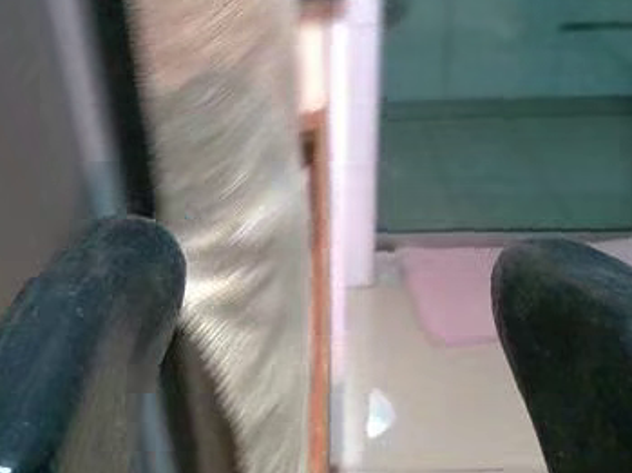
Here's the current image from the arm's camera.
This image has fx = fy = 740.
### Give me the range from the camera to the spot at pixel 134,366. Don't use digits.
Nine centimetres.

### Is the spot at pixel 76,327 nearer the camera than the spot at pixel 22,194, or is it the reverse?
The spot at pixel 76,327.

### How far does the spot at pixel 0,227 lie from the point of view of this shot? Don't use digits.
Twenty centimetres.

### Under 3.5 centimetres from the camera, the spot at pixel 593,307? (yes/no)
No.

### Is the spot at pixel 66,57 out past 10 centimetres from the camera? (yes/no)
Yes.

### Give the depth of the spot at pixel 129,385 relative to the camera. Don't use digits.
Eight centimetres.

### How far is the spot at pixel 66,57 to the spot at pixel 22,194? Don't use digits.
Four centimetres.

